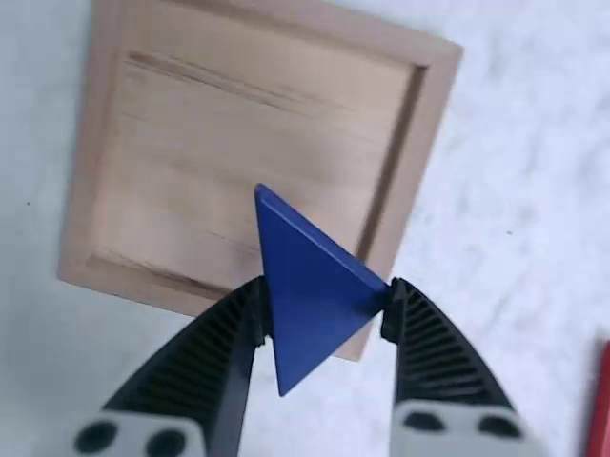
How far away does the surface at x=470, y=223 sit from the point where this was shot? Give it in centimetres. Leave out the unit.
16.8
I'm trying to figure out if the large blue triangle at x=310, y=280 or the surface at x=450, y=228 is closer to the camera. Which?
large blue triangle at x=310, y=280
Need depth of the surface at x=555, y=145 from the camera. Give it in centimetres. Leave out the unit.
16.0
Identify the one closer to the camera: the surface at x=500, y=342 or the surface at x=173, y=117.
surface at x=173, y=117
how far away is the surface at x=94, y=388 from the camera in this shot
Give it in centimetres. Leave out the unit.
18.4
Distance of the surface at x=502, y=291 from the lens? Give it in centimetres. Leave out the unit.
17.5
